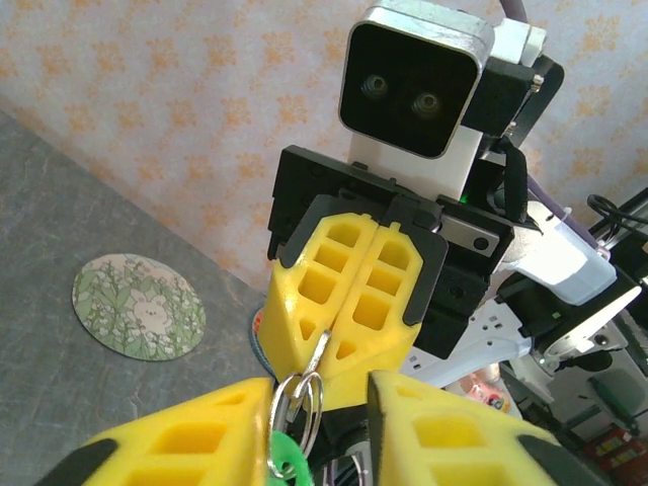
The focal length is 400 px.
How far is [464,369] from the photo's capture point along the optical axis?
450mm

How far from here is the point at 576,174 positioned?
2.159 feet

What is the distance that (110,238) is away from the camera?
589 millimetres

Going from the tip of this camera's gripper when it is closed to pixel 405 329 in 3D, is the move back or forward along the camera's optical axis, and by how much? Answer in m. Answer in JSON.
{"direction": "forward", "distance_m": 0.025}

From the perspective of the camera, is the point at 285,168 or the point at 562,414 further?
the point at 562,414

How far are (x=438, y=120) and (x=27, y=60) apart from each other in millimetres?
791

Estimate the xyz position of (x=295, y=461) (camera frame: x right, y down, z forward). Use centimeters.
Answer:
(-0.6, 5.2, 9.4)

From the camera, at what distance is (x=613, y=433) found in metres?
3.02

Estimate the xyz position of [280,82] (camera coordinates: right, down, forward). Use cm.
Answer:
(-6.2, -26.1, 64.1)

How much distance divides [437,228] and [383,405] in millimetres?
92

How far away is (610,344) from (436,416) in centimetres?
69.6

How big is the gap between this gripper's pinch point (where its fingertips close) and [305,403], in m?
0.02

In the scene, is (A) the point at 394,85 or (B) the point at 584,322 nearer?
(A) the point at 394,85

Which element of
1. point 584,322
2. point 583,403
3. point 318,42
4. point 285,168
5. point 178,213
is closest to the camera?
point 285,168

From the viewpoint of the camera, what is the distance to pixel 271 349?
127mm

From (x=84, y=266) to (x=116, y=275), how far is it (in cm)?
4.1

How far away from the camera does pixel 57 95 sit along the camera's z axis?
68.1 cm

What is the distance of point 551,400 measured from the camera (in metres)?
1.24

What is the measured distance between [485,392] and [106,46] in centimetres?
103.4

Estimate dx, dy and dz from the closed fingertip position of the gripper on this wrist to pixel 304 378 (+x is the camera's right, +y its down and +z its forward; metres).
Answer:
(-0.005, 0.000, 0.010)

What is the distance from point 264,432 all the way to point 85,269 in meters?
0.53

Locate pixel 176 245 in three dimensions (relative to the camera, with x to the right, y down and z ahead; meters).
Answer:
(-0.242, 0.003, 0.676)

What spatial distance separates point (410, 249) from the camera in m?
0.14

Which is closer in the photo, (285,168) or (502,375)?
(285,168)

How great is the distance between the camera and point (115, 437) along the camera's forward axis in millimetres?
64

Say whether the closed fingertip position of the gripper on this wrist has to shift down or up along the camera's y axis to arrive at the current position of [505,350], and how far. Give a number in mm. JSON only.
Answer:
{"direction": "down", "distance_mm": 84}

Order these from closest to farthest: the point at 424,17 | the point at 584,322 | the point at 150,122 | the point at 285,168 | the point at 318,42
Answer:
the point at 424,17 → the point at 285,168 → the point at 584,322 → the point at 318,42 → the point at 150,122
